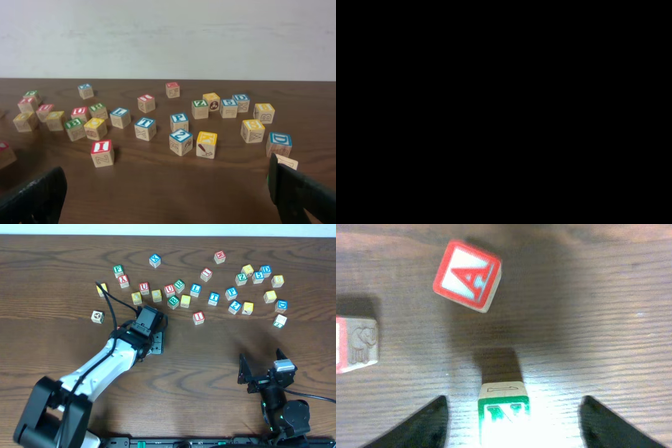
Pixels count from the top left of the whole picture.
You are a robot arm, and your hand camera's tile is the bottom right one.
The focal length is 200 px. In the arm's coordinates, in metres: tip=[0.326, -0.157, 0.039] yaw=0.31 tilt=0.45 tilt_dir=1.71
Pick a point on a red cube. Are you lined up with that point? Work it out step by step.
Red cube: pixel (340, 345)
Going straight down, the gripper lands at: (508, 394)
Gap right in the image ≈ -0.091 m
Gap up in the image ≈ 0.027 m
Image right, in the arm's axes = (cos(yaw), sin(yaw)) = (cos(0.31), sin(0.31)) = (0.952, 0.305)
Image up, in the arm's axes = (-sin(yaw), cos(yaw)) = (-0.305, 0.952)
Move = gap right × image right + gap up × image up = -0.091 × (0.952, 0.305) + 0.027 × (-0.305, 0.952) = (-0.095, -0.002) m
Target = tip + move = (0.326, -0.157) + (-0.095, -0.002) = (0.231, -0.159) m
Length of the move = √((-0.095)² + (-0.002)²) = 0.095 m
Lined up (within 0.02 m)? 0.095 ≥ 0.02, so no
